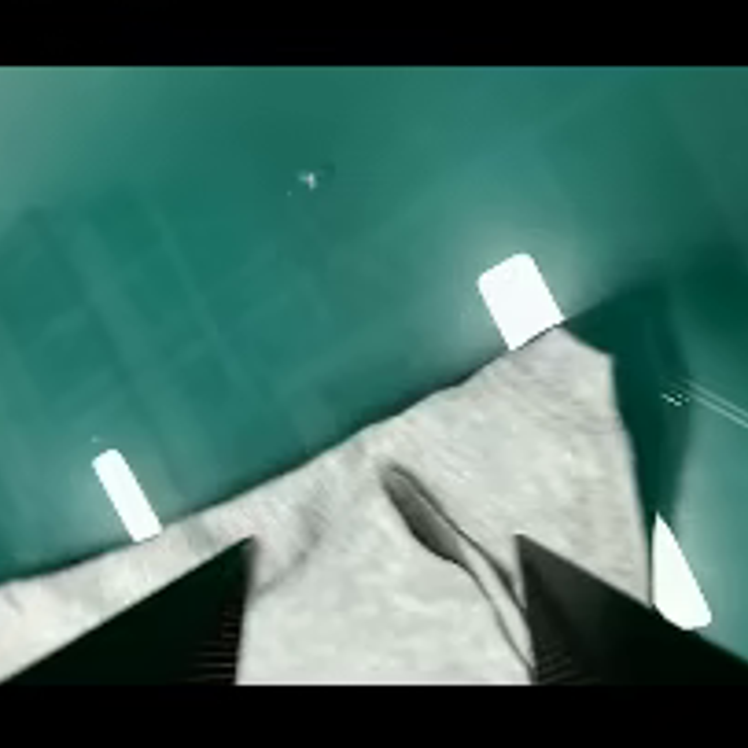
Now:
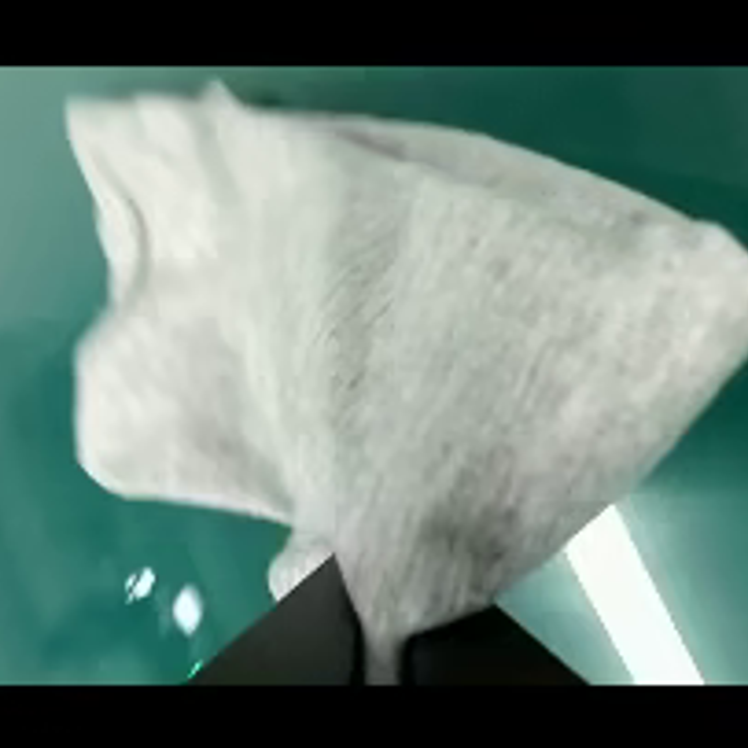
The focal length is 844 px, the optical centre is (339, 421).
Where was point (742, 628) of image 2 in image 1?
out of view
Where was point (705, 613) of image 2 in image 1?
out of view
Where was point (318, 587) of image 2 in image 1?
on the gripper
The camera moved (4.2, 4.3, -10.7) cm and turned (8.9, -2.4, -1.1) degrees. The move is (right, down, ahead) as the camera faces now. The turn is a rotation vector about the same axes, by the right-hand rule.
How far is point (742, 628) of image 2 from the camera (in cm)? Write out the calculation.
Match in image 1: out of view, so can't triangulate
Depth by eye ~ 25.4 cm
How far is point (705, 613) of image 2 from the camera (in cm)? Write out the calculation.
Match in image 1: out of view, so can't triangulate
Depth by eye ~ 25.9 cm
